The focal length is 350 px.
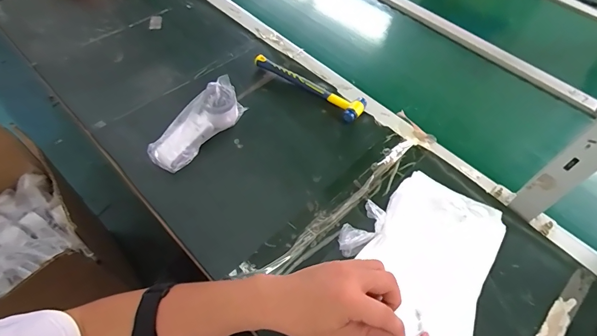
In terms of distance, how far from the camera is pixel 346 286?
1.041ft

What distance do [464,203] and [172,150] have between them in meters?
0.455

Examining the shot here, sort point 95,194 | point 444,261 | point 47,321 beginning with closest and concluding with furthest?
point 47,321 → point 444,261 → point 95,194

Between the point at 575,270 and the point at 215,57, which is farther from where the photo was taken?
the point at 215,57

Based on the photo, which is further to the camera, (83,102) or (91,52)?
(91,52)

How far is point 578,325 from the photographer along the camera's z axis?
0.479m

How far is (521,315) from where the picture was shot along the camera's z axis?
18.91 inches

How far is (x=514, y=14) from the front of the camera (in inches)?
67.01

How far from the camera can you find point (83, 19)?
2.619 ft

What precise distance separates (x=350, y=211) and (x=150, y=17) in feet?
2.134

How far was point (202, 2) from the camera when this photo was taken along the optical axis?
85.8 cm

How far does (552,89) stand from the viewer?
0.737 m

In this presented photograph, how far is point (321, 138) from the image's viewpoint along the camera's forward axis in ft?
2.124

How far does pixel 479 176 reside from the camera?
612 millimetres

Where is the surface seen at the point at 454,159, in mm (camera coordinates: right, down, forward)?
(275, -14, 624)

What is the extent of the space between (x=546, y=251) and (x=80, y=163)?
163.2cm

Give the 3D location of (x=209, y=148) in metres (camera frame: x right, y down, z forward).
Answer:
(-0.162, -0.036, 0.646)

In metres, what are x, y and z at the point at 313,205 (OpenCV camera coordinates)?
(0.024, 0.060, 0.568)

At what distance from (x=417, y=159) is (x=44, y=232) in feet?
2.621

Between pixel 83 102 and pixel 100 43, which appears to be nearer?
pixel 83 102

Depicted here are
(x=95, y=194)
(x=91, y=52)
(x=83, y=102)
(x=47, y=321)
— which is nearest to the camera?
(x=47, y=321)

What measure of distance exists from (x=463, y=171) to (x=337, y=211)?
23.4cm

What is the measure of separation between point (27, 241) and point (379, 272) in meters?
0.780
